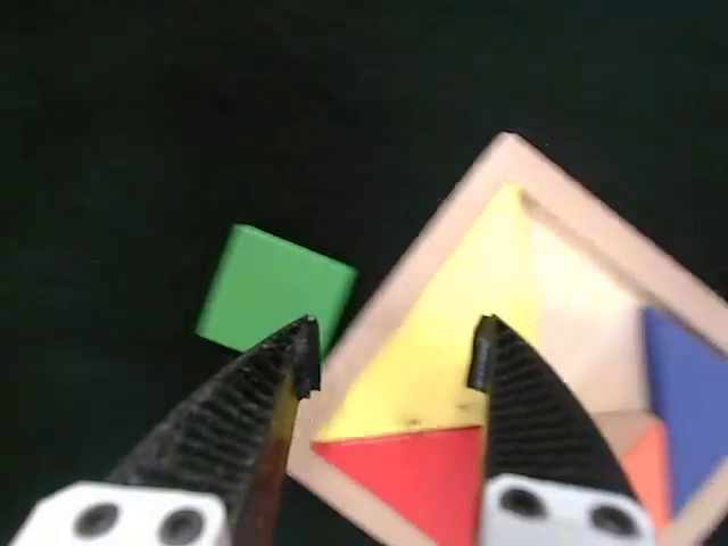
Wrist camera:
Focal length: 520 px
**Question:** Determine the distance from point 594,240 to the green square at 275,288. Roughly is fine. Use a full sentence.
**Answer:** Going straight from point 594,240 to the green square at 275,288 covers 96 mm.

**Question:** Is it the case that point 499,425 is closer to the camera than point 246,154?
**Answer:** yep

**Question:** What's the length of the vector from the red triangle at 412,476 to the yellow triangle at 455,342? Roughly is fine. Use a full sentence.
**Answer:** Measured in 3D, the distance from the red triangle at 412,476 to the yellow triangle at 455,342 is 44 mm.

**Question:** What's the z-distance of the red triangle at 412,476 from the camera? Roughly is fine. Use a full sentence.
**Answer:** The red triangle at 412,476 lies at roughly 160 mm from the camera.

**Question:** What distance separates point 246,154 from the square wooden tray at 455,212? Roughly is fine. Use a full sentence.
**Answer:** In the real scene, point 246,154 and the square wooden tray at 455,212 are separated by 66 mm, point to point.

**Question:** Say the depth of the green square at 275,288. Roughly is fine. Use a full sentence.
**Answer:** The depth at the green square at 275,288 is 153 mm.

**Question:** Camera distance of the yellow triangle at 455,342? Roughly is fine. Use a full sentence.
**Answer:** From the viewpoint of this photo, the yellow triangle at 455,342 is 156 mm away.

**Question:** Estimate how far from the lens the square wooden tray at 455,212 is. Roughly is fine. Use a full sentence.
**Answer:** The camera sees the square wooden tray at 455,212 at a depth of 152 mm.

